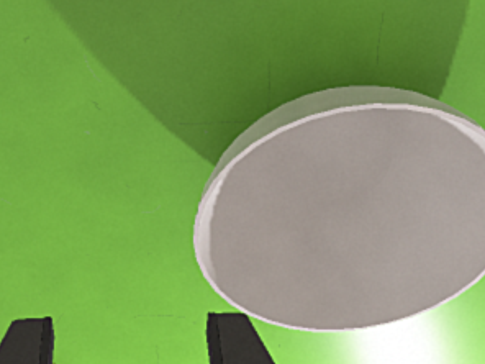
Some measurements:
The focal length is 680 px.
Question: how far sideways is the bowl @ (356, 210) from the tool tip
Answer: right by 0.158 metres

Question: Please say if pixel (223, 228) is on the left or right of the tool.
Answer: right

